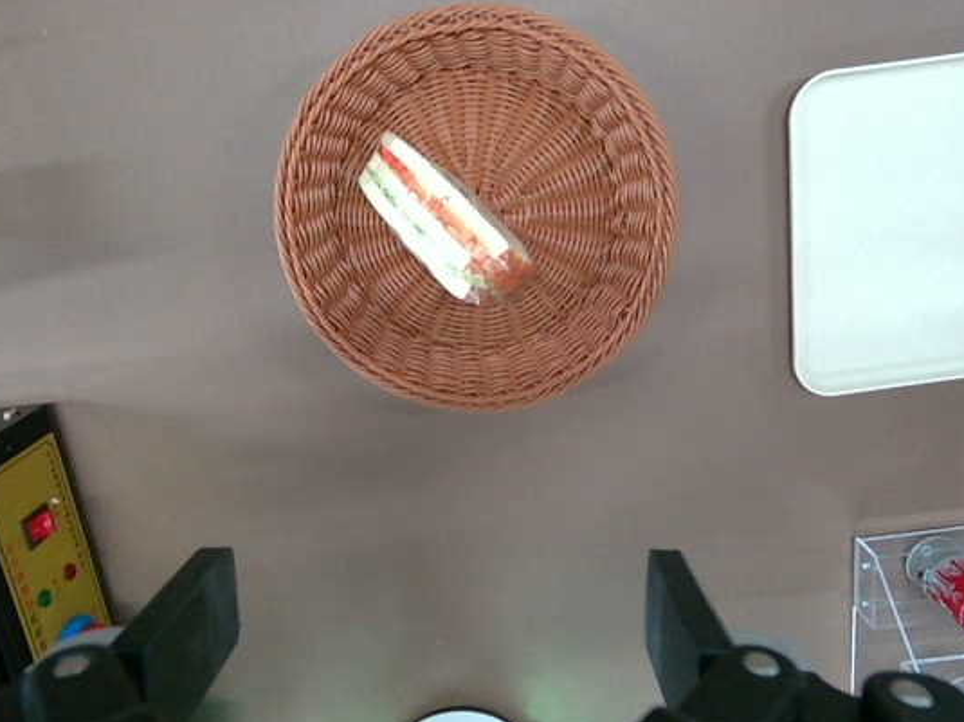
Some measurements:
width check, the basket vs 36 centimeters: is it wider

No.

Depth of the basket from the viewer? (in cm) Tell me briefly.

Estimated at 52.5 centimeters.

